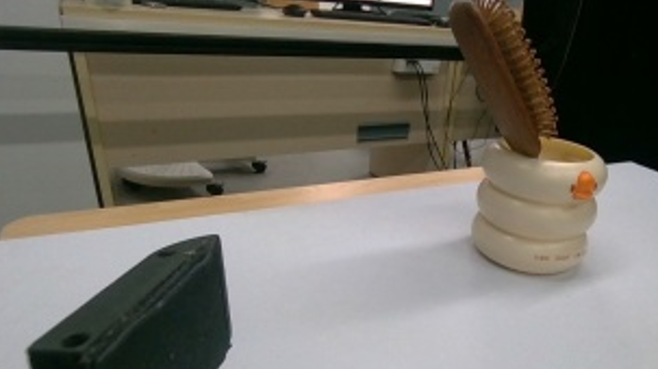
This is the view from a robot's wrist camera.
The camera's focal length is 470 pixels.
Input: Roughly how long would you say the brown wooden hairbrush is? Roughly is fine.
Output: In real life, the brown wooden hairbrush is about 4 inches long.
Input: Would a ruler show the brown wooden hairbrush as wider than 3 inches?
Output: no
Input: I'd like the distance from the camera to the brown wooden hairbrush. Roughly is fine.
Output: From the lens, the brown wooden hairbrush is about 13 inches away.
